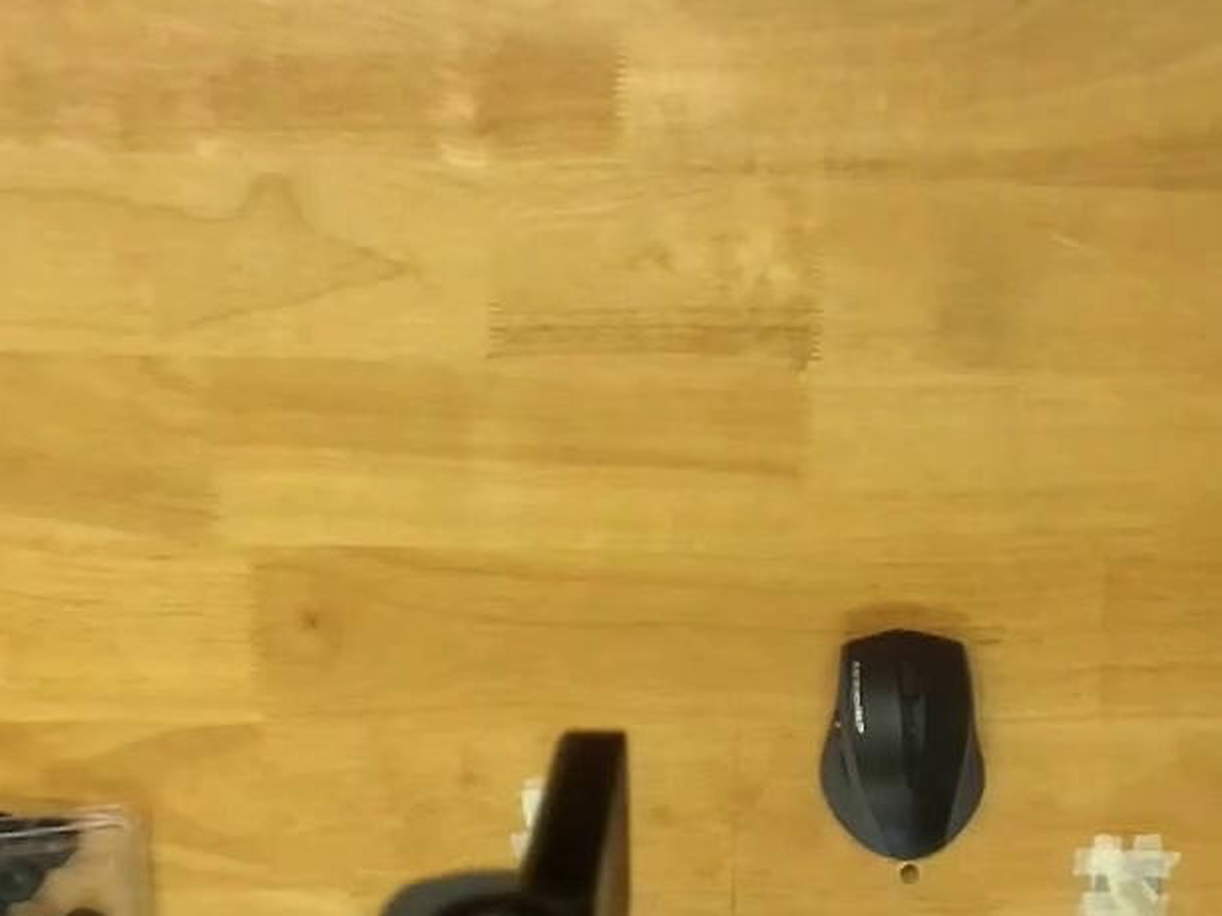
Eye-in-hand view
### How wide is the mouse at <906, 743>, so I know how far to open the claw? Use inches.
2.6 inches

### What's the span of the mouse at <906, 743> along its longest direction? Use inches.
4.1 inches

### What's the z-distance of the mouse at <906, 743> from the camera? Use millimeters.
608 millimeters

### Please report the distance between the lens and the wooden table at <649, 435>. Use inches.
23.9 inches

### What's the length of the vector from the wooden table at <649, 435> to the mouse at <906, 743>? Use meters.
0.167 meters

